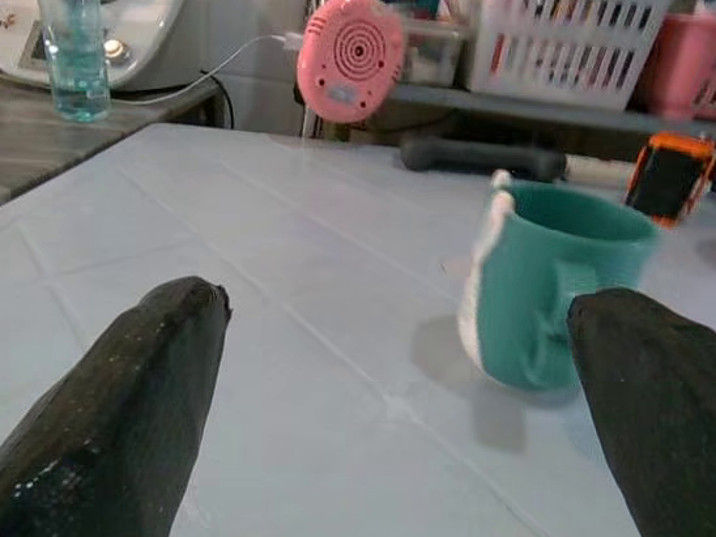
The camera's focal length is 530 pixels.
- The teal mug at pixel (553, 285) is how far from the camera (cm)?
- 22.6 cm
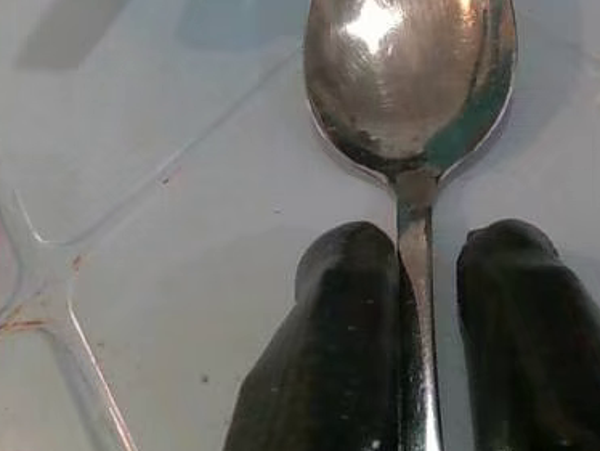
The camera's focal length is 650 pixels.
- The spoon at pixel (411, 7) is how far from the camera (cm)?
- 11.4 cm
